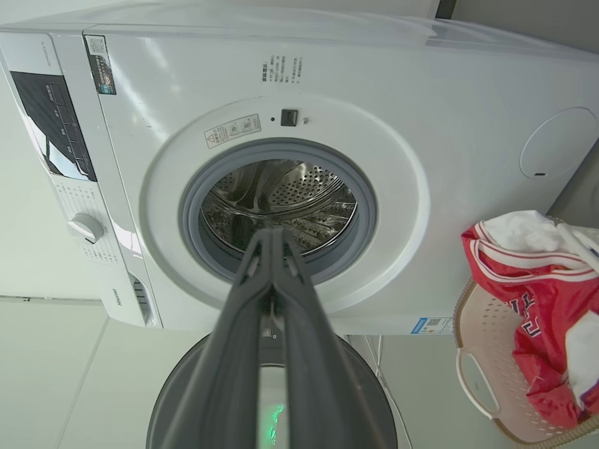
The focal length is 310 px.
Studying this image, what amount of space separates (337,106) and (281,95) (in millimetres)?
77

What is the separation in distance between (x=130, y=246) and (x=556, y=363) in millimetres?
697

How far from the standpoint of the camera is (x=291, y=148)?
0.44 meters

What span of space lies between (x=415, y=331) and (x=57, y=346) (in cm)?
150.5

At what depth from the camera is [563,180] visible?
51.0cm

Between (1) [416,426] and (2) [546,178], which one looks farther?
(1) [416,426]

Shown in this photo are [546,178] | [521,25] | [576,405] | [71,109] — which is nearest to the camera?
[71,109]

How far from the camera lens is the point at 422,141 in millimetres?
437

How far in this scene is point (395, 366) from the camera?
46.28 inches

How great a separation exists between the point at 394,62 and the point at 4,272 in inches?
72.76

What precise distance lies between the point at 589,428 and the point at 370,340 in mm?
1090

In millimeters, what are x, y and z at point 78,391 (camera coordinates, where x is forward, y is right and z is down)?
(1159, -901, 687)

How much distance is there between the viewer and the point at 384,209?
0.53m

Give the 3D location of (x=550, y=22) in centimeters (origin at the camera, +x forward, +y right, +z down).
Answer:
(57.1, 45.2, -36.4)

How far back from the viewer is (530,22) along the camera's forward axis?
0.61 meters

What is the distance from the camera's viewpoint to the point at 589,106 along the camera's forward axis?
434 mm

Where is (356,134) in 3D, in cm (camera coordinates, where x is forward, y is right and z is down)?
(44.0, 7.9, -12.7)

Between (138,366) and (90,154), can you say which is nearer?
(90,154)

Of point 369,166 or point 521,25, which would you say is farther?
point 521,25

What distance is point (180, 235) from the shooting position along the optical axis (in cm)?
52.7

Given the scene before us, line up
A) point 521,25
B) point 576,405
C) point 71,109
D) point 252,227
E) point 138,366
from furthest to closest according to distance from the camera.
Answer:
point 138,366 → point 252,227 → point 521,25 → point 576,405 → point 71,109

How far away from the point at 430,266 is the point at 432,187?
0.18 m

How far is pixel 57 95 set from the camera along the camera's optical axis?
0.35 m
